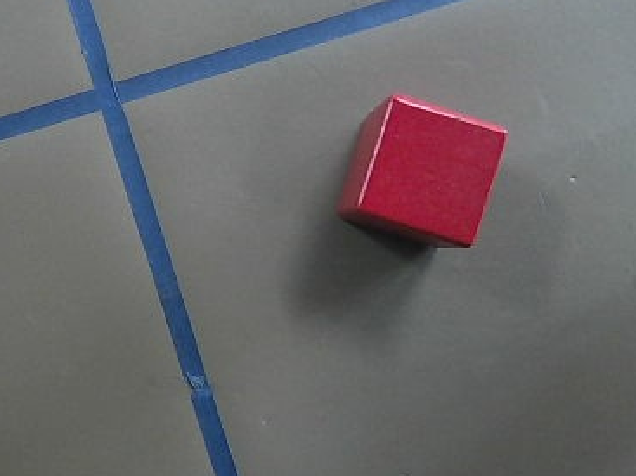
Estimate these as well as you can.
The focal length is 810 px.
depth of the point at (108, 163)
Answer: 0.348 m
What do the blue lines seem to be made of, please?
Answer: They seem to be made of strips of adhesive tape.
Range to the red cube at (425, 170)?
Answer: 0.318 m
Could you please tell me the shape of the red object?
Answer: A cube
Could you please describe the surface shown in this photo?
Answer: It is a plain, smooth-looking grey surface marked with crossing blue strips.
